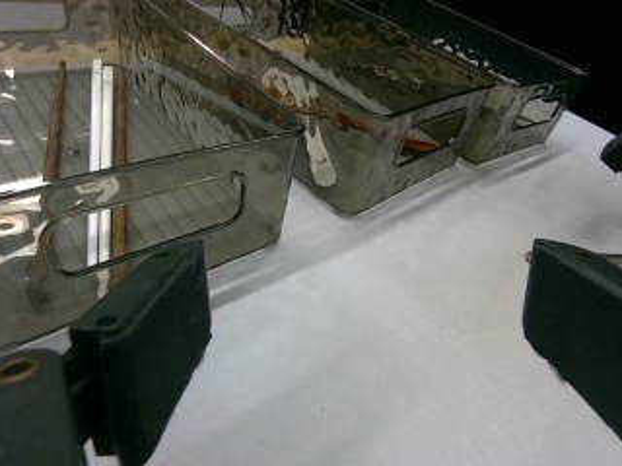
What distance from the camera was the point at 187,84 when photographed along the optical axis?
0.946 feet

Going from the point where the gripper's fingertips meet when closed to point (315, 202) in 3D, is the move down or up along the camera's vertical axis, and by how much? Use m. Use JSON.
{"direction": "up", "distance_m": 0.028}

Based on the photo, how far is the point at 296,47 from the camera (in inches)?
18.93

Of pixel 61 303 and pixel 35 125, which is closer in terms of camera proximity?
pixel 61 303

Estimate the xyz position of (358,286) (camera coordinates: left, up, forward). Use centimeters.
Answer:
(-2.8, -3.1, 24.2)

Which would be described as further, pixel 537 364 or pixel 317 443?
pixel 537 364

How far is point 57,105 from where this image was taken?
31.5cm

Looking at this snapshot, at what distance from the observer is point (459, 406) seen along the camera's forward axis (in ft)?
0.642

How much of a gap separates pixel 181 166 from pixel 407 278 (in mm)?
148

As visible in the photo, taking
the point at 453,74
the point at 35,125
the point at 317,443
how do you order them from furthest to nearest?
the point at 453,74 > the point at 35,125 > the point at 317,443

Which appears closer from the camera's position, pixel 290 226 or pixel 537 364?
pixel 537 364

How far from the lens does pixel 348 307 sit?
0.750 ft

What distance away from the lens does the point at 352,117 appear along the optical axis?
24.4cm

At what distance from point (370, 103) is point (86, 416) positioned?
1.319ft

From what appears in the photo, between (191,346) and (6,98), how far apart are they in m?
0.319

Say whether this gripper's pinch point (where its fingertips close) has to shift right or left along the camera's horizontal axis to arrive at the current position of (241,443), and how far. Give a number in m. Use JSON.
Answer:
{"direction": "left", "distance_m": 0.043}

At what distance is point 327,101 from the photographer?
0.252 m

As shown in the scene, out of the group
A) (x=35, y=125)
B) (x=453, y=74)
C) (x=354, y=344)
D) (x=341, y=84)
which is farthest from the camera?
(x=341, y=84)

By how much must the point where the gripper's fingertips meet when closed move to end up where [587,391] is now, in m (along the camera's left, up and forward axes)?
(-0.035, -0.022, -0.038)

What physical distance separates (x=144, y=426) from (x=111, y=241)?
0.174 m

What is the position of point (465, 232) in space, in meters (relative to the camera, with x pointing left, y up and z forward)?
(-0.112, 0.001, 0.299)

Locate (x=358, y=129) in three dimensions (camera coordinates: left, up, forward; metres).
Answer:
(-0.028, 0.061, 0.245)

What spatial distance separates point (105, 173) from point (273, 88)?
157mm

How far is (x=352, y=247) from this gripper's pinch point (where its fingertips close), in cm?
15.3

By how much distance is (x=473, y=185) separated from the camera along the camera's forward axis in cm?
35.1

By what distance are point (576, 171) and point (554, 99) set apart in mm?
78

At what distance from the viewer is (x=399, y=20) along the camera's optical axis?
54.6 centimetres
